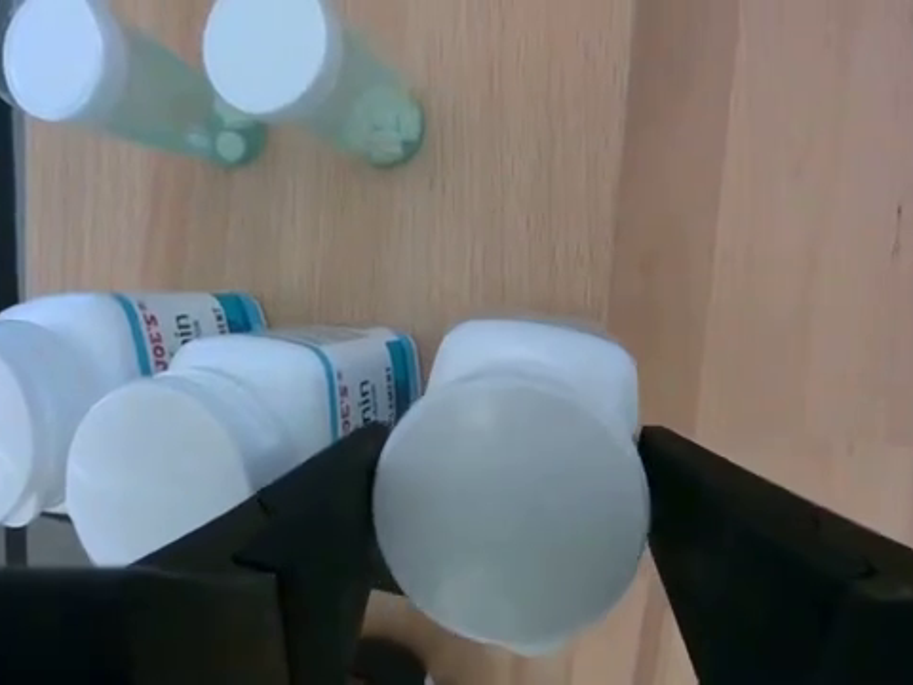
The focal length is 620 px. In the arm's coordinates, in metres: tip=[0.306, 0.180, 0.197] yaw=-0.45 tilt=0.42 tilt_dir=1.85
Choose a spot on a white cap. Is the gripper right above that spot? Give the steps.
White cap: pixel (508, 499)
Spot straight below the gripper: (517, 455)
Offset right in the picture: about 0.004 m
Offset up in the picture: about 0.000 m
Picture right, in the arm's axes = (cos(yaw), sin(yaw)) = (cos(-0.45), sin(-0.45)) = (0.900, -0.435)
Picture up, in the arm's axes = (-sin(yaw), cos(yaw)) = (0.435, 0.900)
Move = offset right * picture right + offset up * picture up = 0.004 * (0.900, -0.435) + 0.000 * (0.435, 0.900) = (0.004, -0.002) m
Target = tip + move = (0.306, 0.180) + (0.004, -0.002) = (0.310, 0.178) m
Distance to move = sqrt(0.004^2 + (-0.002)^2) = 0.004 m
Lined up (within 0.02 m)? 0.004 < 0.02, so yes
